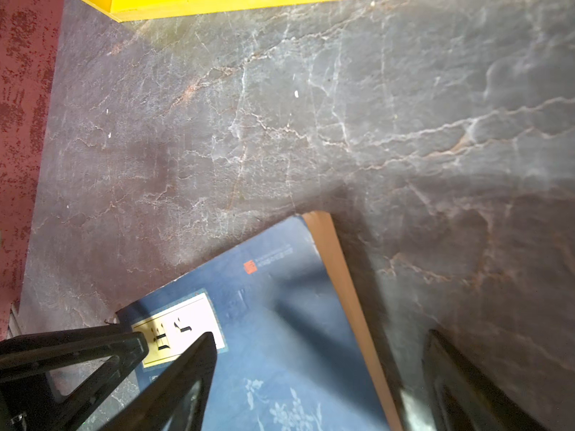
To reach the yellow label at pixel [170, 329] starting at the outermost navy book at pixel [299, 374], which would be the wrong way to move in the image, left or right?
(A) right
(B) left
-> (A)
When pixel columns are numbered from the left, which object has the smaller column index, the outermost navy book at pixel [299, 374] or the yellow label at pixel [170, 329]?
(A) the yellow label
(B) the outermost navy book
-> (A)
